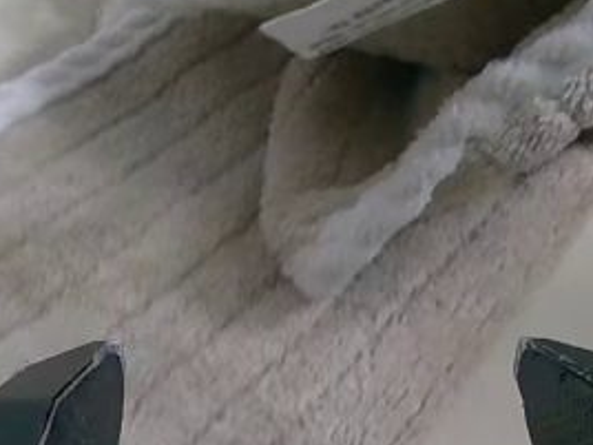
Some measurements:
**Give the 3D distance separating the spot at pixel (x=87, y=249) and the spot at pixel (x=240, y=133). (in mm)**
48

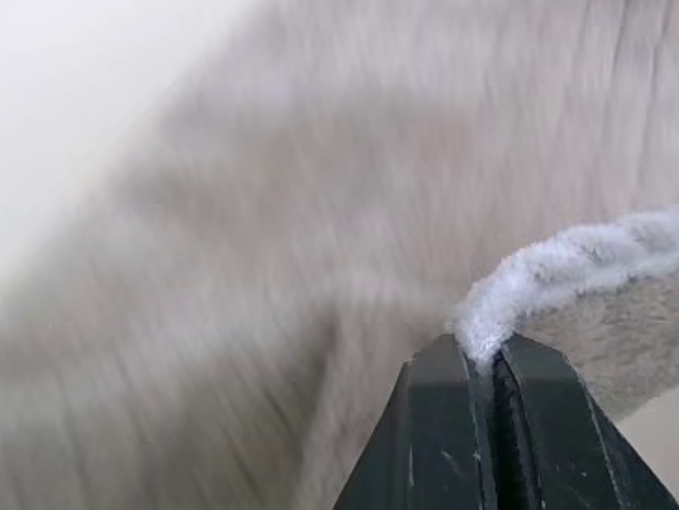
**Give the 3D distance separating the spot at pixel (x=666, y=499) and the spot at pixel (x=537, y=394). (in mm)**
16

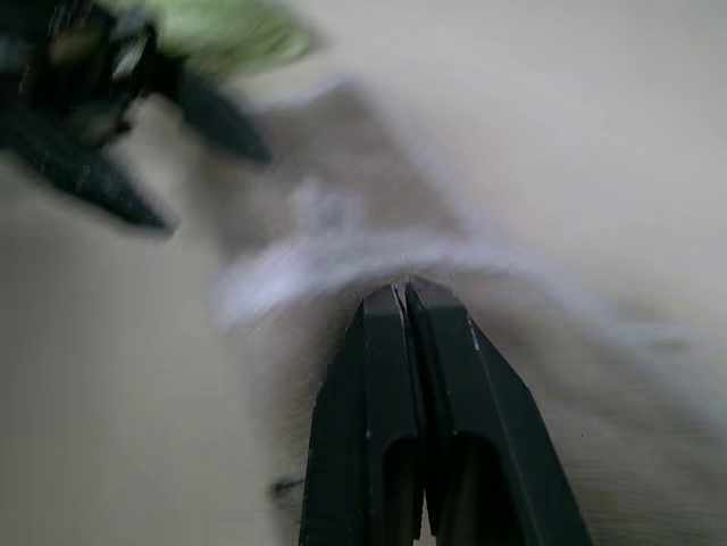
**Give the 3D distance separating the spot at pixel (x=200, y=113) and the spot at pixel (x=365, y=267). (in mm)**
107

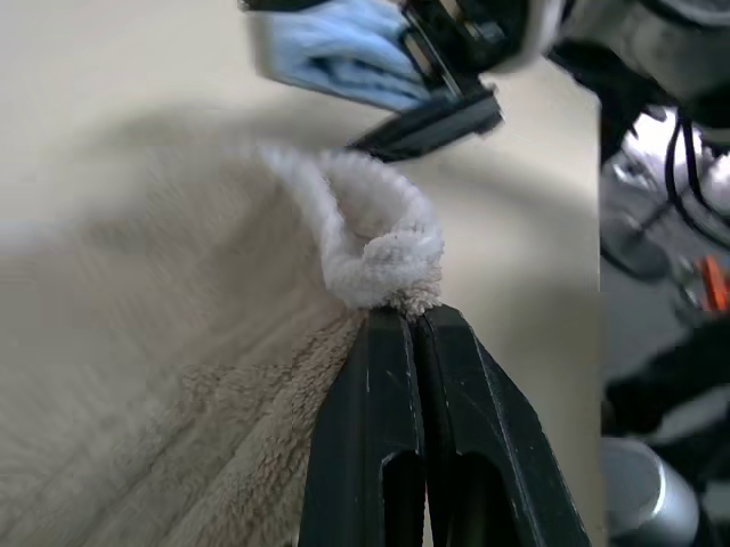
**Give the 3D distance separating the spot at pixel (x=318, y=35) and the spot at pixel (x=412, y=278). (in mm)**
305

